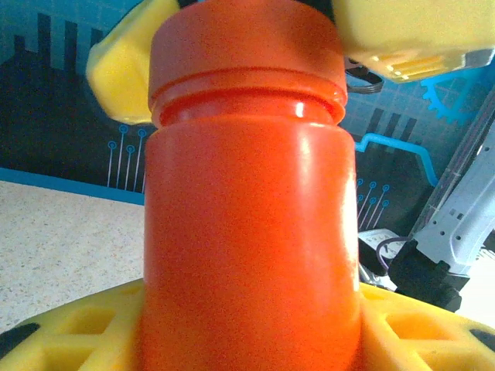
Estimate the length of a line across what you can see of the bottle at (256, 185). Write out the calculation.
Physical span ≈ 4.5 cm
Edges: (145, 185), (354, 185)
Apparent span = 354 - 145 = 209 px
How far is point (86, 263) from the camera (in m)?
0.430
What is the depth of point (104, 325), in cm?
6.6
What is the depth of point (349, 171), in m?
0.066
